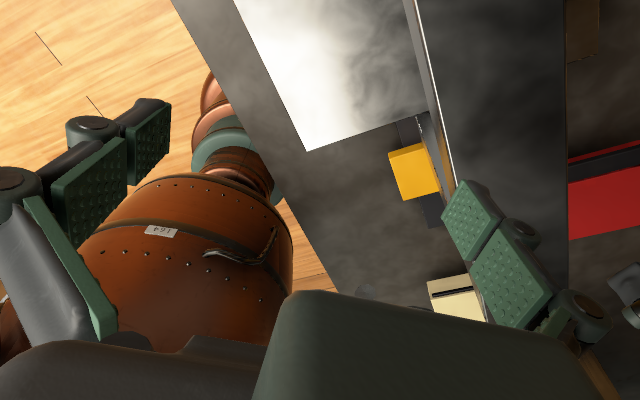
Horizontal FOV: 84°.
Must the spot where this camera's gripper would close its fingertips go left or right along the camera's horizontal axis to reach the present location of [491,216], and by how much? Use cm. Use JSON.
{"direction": "right", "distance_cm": 7.2}

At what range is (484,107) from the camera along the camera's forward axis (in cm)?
17.9

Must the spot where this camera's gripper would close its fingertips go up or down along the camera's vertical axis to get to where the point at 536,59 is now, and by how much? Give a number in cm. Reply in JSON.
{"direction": "up", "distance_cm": 4.8}

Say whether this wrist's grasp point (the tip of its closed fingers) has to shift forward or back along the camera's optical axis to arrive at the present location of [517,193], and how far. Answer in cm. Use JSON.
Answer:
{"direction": "forward", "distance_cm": 3.7}

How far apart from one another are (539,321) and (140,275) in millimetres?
479

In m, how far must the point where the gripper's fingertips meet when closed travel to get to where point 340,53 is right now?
0.341

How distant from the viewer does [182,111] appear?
1.588m

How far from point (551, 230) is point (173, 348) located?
1.344 feet

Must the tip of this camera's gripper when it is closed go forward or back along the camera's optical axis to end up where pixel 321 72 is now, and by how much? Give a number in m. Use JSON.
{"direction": "forward", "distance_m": 0.309}

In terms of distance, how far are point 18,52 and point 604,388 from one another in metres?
2.173

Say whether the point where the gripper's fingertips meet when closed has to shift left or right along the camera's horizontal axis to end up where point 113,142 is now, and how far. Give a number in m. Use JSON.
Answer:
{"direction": "left", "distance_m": 0.067}

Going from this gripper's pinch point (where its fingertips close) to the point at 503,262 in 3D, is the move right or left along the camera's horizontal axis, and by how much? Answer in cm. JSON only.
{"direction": "right", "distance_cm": 7.0}

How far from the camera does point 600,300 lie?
80.5 centimetres

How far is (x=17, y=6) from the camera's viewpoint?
1369 millimetres

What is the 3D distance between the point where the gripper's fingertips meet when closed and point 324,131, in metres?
0.370

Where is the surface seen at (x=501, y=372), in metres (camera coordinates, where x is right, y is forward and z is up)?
(0.016, 0.031, -0.015)

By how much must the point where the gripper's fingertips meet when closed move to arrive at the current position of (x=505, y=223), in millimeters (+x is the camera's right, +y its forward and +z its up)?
(76, -27, -26)

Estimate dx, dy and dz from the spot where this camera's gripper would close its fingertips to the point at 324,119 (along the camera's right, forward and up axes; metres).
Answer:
(0.007, 0.349, 0.101)

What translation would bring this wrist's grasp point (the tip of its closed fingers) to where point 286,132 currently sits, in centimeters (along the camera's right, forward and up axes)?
(-5.6, 43.1, 9.7)

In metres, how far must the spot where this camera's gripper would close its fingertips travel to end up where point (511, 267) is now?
0.092
